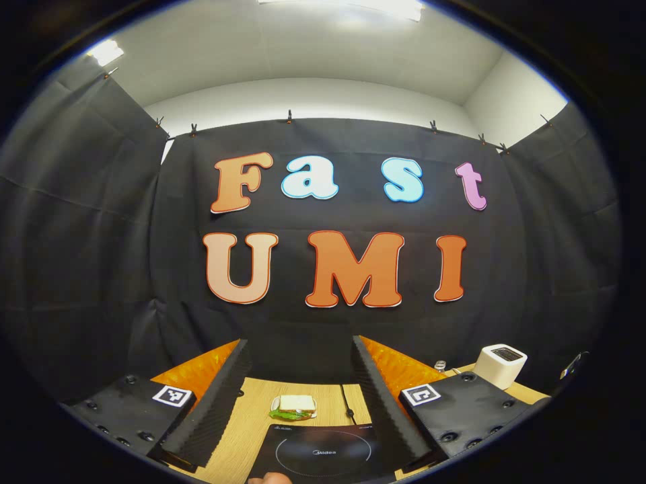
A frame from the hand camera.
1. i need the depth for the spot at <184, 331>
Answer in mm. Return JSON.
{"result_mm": 723}
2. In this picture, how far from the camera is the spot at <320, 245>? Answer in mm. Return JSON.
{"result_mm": 787}
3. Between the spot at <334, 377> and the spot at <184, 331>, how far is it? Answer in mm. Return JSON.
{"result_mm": 681}
